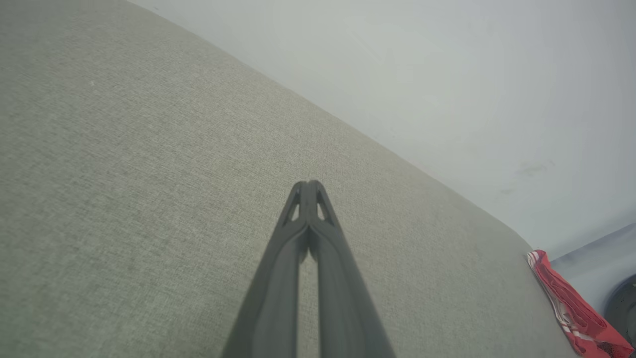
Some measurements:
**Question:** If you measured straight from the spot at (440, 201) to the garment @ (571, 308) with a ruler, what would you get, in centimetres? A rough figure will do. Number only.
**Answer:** 28

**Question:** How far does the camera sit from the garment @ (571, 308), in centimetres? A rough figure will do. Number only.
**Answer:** 39

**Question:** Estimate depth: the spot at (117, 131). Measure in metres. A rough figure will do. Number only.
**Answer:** 0.19

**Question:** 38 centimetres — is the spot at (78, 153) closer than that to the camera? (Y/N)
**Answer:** Y

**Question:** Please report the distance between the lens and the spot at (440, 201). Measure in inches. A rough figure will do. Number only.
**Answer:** 17

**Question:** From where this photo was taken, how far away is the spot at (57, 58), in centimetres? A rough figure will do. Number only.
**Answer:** 21

